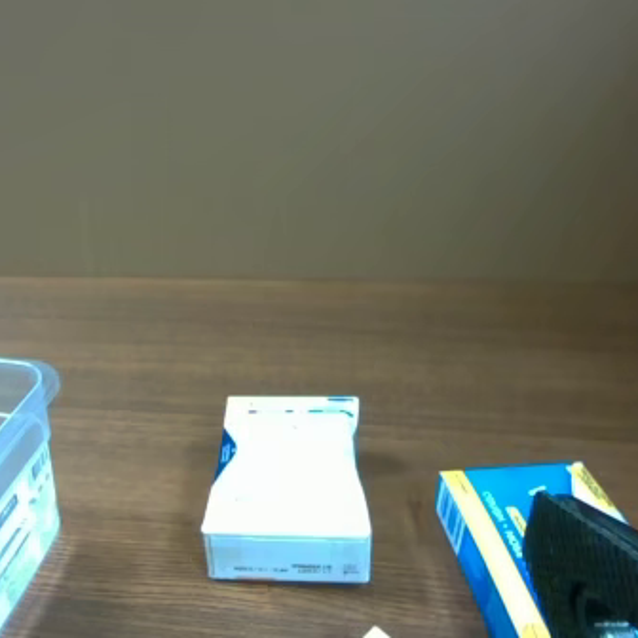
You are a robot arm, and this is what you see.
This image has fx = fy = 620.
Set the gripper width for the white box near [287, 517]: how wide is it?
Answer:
For the white box near [287, 517], the width is 7.5 cm.
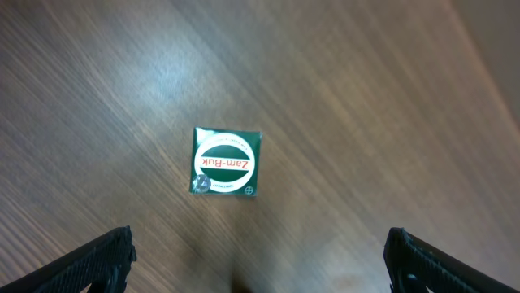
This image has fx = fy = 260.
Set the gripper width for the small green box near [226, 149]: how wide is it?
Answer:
For the small green box near [226, 149], the width is 6.2 cm.
